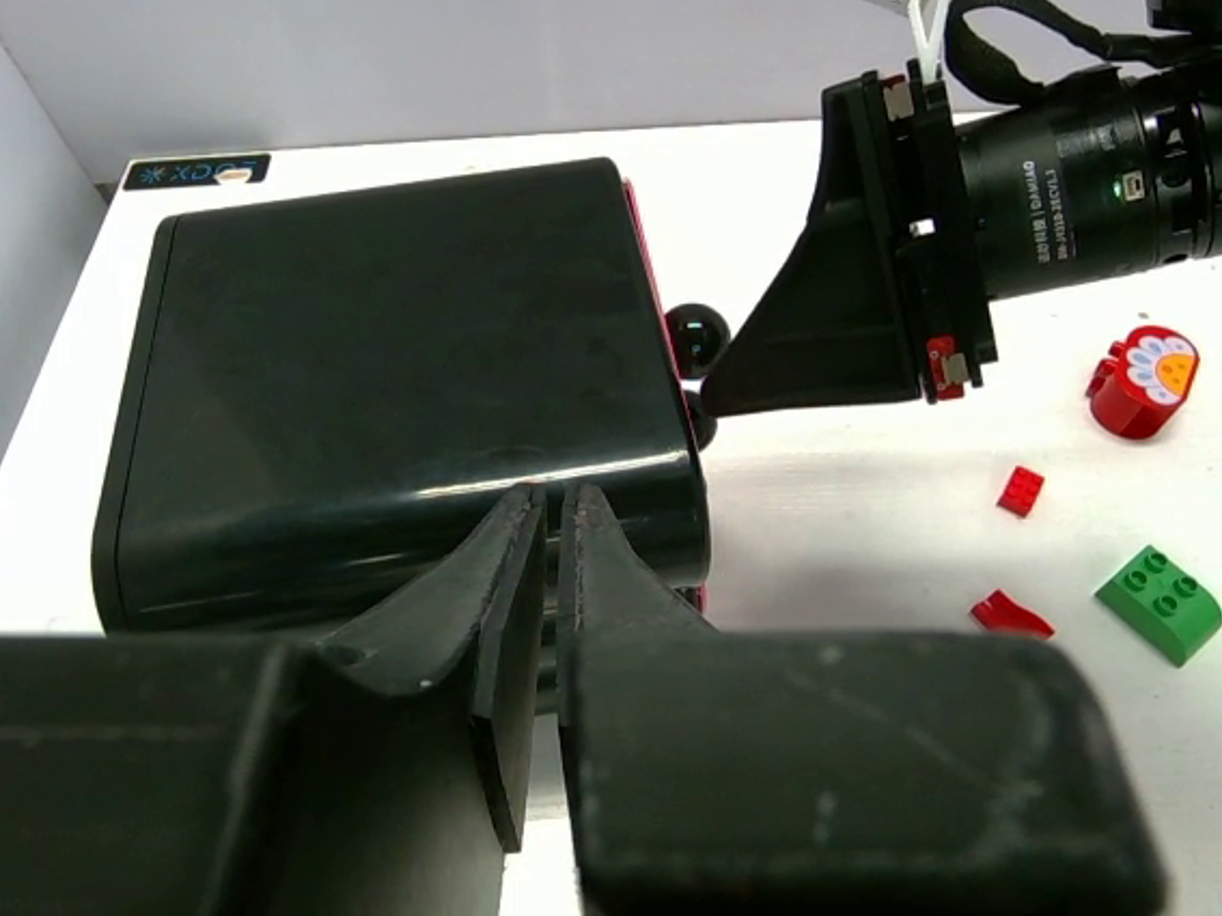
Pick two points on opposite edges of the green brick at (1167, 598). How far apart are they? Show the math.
Actual span ~ 3.8 cm
Edge pixels: (1138, 633), (1188, 574)
Span in pixels = sqrt((1188 - 1138)**2 + (633 - 574)**2) = 77 px
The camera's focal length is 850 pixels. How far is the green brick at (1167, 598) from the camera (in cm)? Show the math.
Depth = focal length * actual span / span in pixels = 850 * 3.8 / 77 = 41.9 cm
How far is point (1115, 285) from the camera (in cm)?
54.9
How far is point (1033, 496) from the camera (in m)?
0.452
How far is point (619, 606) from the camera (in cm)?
8.9
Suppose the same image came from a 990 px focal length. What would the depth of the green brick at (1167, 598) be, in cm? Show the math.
Depth = focal length * actual span / span in pixels = 990 * 3.8 / 77 = 48.9 cm
